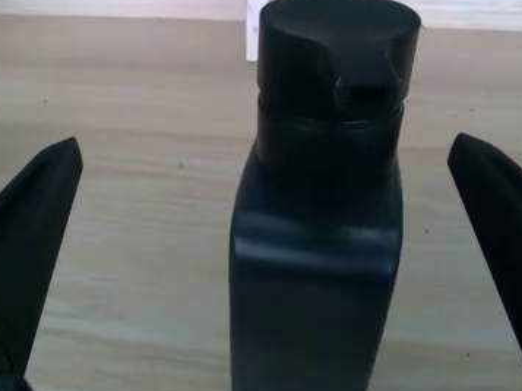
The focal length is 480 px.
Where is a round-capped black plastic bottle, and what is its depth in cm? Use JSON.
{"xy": [332, 56], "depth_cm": 8.1}
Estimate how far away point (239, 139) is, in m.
0.31
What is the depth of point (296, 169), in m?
0.10
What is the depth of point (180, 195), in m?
0.27
